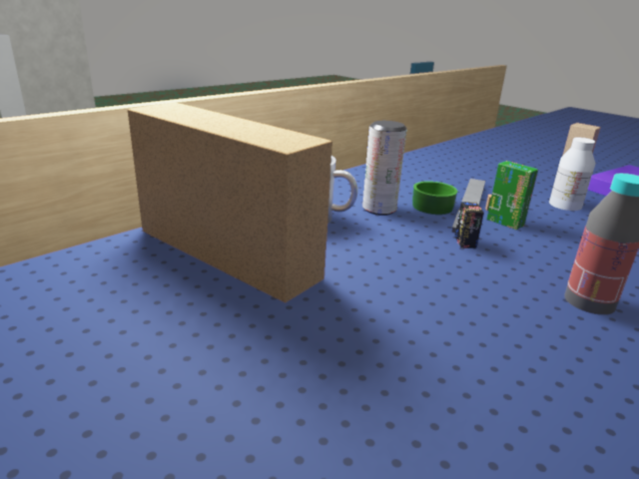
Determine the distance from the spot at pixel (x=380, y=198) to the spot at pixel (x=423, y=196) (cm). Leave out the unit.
7.2

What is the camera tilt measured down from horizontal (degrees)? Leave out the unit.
26

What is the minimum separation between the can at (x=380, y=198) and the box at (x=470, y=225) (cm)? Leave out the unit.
10.3

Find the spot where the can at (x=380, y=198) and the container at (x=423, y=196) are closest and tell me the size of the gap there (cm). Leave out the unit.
2.9

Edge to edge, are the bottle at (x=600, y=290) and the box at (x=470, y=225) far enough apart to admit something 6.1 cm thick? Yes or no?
yes

